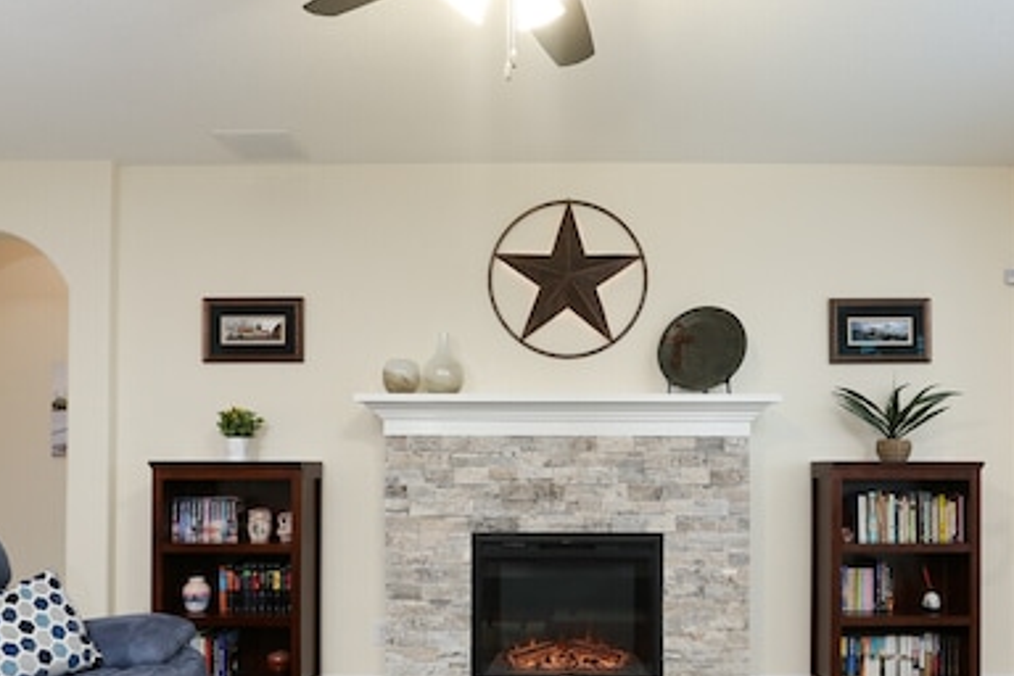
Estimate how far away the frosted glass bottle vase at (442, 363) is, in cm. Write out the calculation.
Edge pixels: (444, 334), (444, 393)
Actual span ≈ 28.7 cm
Apparent span = 393 - 334 = 59 px
Focal length ≈ 880 px
Depth = focal length · actual span / apparent span = 880 · 28.7 / 59 = 428.1 cm
